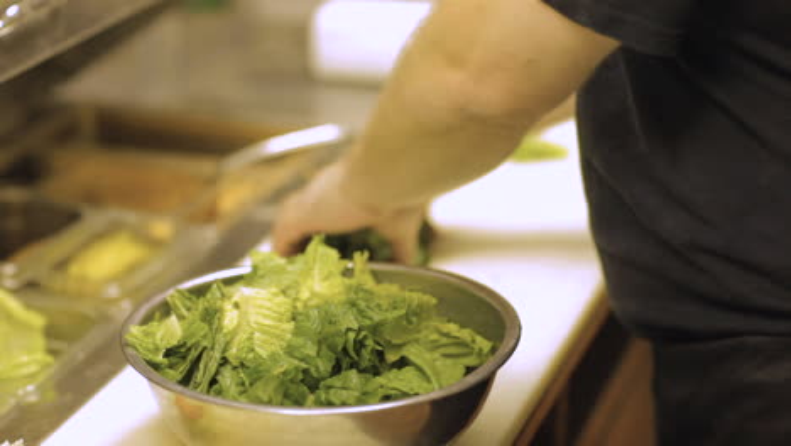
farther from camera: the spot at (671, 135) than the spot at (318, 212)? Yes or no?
no
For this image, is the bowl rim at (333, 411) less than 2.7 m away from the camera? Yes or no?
yes
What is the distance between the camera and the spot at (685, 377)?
approx. 1.30 m
